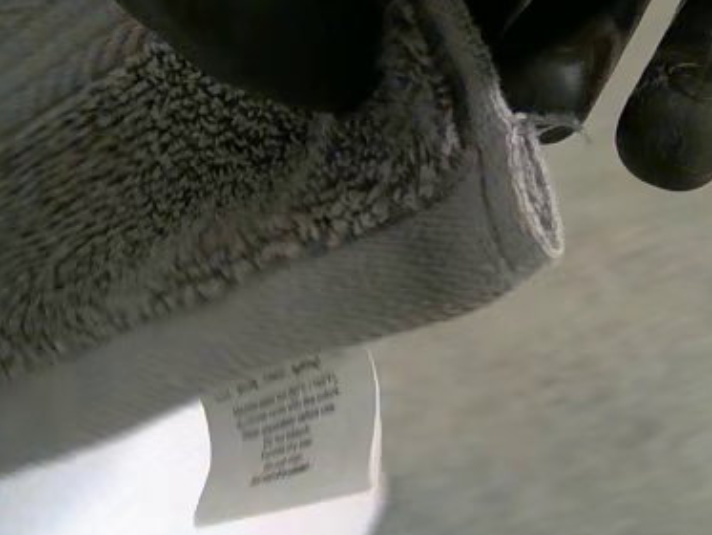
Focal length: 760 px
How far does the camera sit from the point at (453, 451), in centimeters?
Depth: 81.3 centimeters.
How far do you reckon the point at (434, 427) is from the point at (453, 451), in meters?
0.034 meters
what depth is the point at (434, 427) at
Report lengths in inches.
Depth: 31.9 inches.
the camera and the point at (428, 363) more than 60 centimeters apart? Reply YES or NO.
YES
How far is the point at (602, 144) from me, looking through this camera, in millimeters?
The camera is 674 millimeters from the point at (602, 144).
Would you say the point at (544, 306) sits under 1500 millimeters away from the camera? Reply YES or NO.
YES
